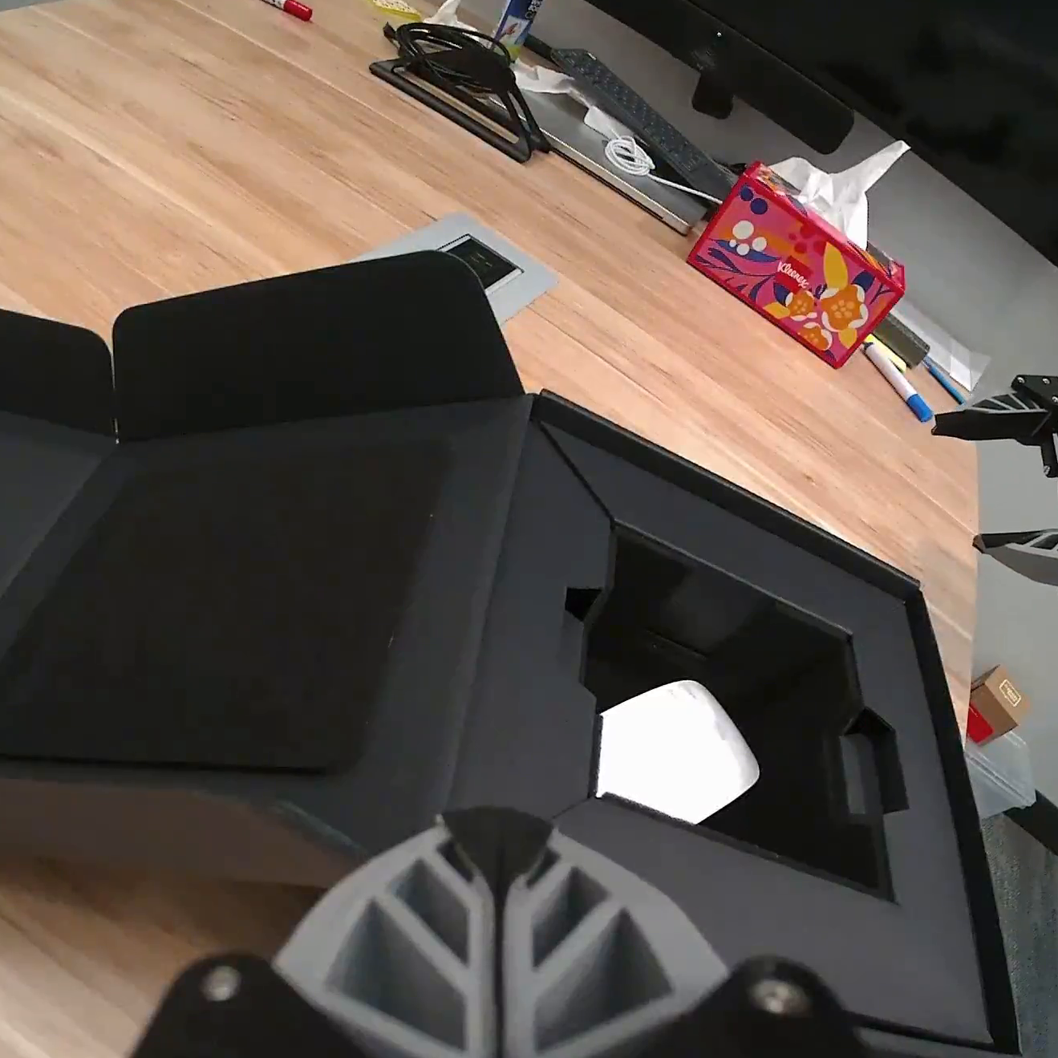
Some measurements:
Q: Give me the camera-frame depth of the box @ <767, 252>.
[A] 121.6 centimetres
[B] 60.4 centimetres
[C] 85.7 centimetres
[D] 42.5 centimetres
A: C
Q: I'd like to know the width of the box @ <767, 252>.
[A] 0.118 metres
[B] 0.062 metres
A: A
